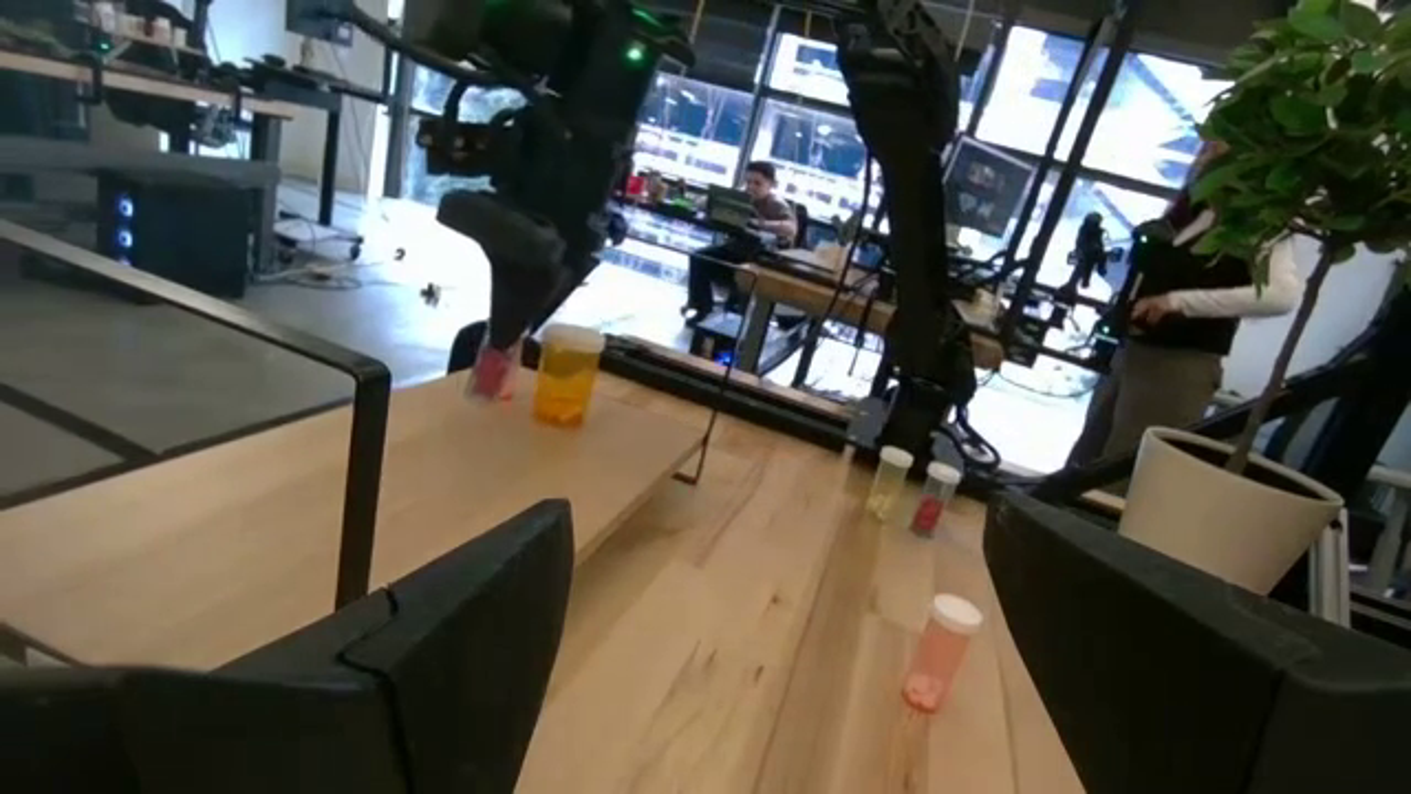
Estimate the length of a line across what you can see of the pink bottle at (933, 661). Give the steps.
Real size: about 6.5 cm
Edges: (913, 704), (963, 601)
Size in pixels = sqrt((963 - 913)^2 + (704 - 601)^2) = 114 px
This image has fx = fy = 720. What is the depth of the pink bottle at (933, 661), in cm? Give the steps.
Distance = focal length * real size / size in pixels = 720 * 6.5 / 114 = 41.1 cm
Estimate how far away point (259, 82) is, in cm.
323.6
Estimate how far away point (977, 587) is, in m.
0.545
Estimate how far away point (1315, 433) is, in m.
0.638
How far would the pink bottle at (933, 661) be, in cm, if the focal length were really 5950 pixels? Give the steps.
Distance = focal length * real size / size in pixels = 5950 * 6.5 / 114 = 339.3 cm
